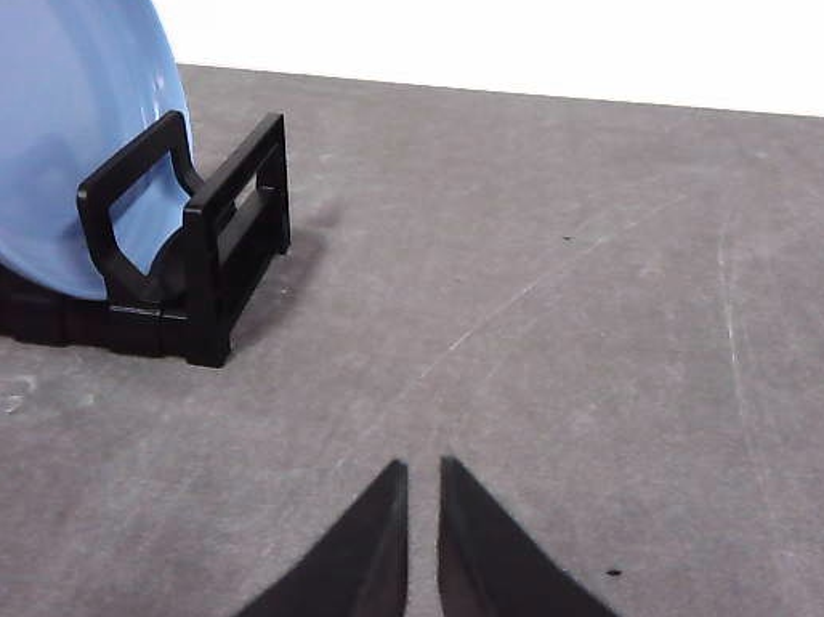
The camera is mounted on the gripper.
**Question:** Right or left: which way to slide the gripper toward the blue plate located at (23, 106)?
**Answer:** left

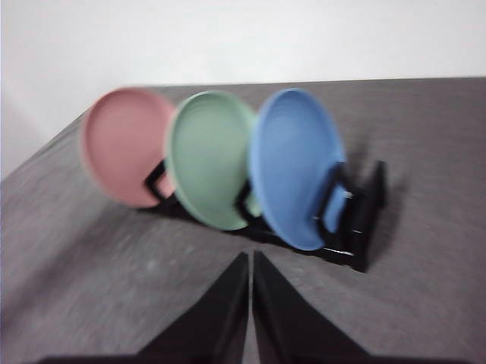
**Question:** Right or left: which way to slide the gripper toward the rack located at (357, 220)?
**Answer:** right

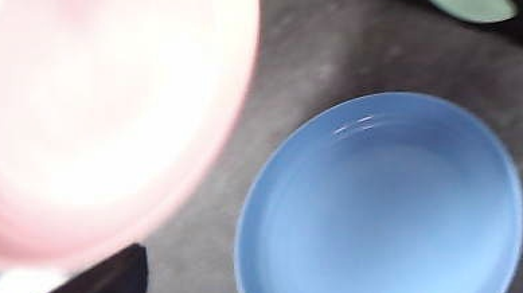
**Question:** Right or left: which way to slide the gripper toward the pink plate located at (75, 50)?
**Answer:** left

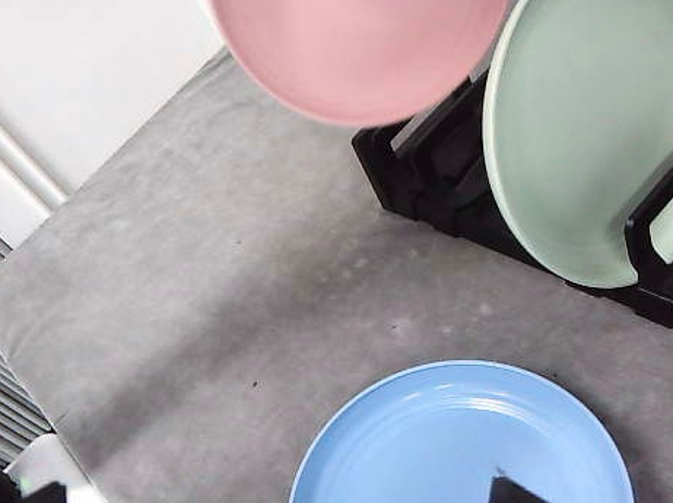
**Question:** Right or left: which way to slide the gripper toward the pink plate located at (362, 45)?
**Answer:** right

